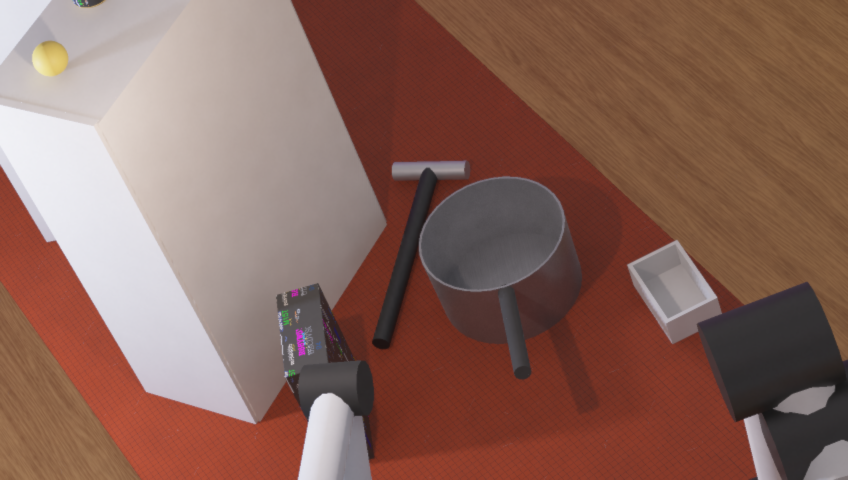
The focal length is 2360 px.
The spot at pixel (489,290) sits 3.1 m from the camera.
From where the picture was taken, the pot @ (499,253) is about 3.3 m away.
The estimated depth of the tray @ (674,290) from the camera is 3.1 m.
From the lens, the hammer @ (412,235) is about 3.3 m away.
In the real scene, the hammer @ (412,235) and the tray @ (674,290) are separated by 0.4 m, point to point.
The ball @ (50,58) sits 2.8 m from the camera.
The straight-line distance between the spot at pixel (498,247) and the spot at pixel (94,426) is 1.5 m.
In the real scene, the ball @ (50,58) and the pot @ (499,253) are separated by 0.7 m, point to point.
